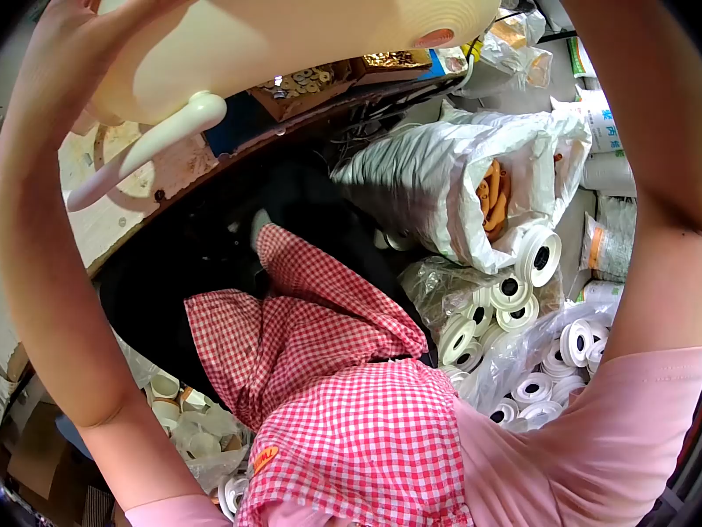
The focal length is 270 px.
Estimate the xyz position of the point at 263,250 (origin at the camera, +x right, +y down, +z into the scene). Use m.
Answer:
(-0.155, -0.024, 0.464)

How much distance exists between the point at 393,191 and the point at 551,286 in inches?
27.29

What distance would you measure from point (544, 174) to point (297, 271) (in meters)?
0.63

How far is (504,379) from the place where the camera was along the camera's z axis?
760 mm

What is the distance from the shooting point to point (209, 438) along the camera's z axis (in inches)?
25.48

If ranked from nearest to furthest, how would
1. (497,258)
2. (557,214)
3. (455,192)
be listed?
(455,192) < (497,258) < (557,214)

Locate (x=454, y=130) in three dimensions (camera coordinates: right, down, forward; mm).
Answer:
(254, -327, 572)

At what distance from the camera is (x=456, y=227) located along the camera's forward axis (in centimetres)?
55.9

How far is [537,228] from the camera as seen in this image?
604 millimetres

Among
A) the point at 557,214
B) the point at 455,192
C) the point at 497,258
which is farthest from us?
the point at 557,214

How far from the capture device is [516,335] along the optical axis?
80.7 cm

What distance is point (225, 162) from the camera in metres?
0.28

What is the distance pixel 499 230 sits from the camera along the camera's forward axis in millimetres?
750

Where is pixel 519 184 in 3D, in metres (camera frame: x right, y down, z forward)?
(0.487, -0.233, 0.650)

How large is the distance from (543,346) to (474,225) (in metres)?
0.71

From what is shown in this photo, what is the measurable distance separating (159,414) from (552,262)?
1402 millimetres

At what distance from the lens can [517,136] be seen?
455 mm

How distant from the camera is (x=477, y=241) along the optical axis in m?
0.55

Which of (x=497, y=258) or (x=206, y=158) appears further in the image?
(x=497, y=258)

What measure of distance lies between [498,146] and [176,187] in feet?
1.84

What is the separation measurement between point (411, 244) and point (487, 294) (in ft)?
1.35

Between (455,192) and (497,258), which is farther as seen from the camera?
(497,258)
